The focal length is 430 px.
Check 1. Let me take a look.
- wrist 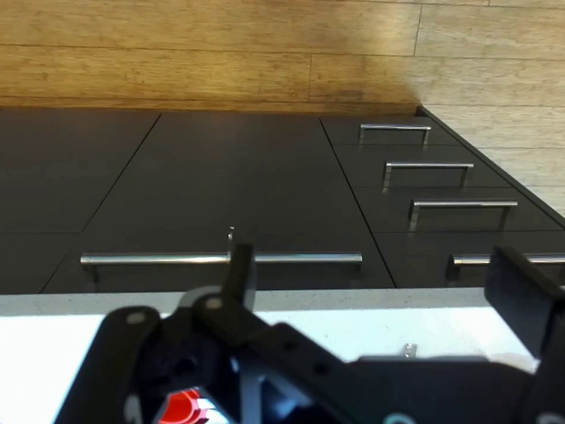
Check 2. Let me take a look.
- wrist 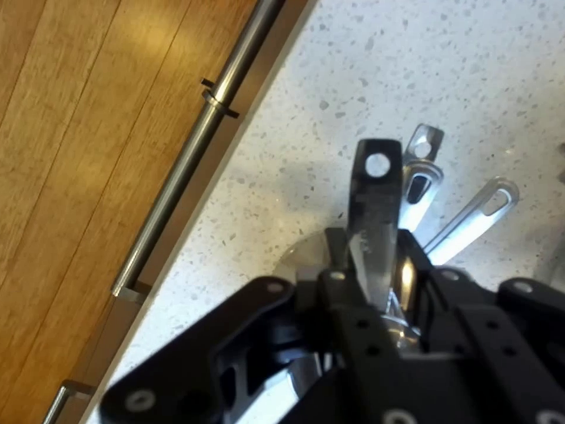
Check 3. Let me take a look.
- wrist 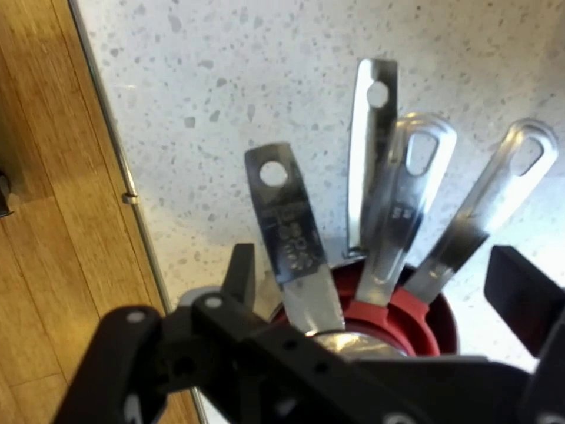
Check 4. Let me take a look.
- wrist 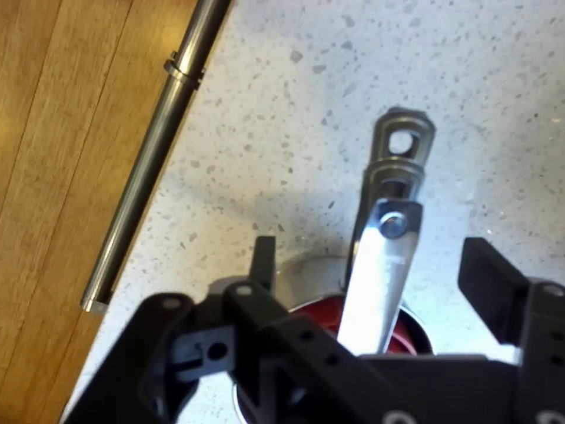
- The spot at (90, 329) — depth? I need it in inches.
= 52.2
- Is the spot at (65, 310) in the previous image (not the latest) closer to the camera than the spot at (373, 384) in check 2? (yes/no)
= no
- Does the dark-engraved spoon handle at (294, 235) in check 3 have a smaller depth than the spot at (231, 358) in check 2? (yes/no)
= no
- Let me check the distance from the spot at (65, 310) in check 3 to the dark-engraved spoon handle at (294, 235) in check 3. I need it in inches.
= 46.8
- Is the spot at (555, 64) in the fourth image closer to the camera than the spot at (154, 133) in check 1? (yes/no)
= yes
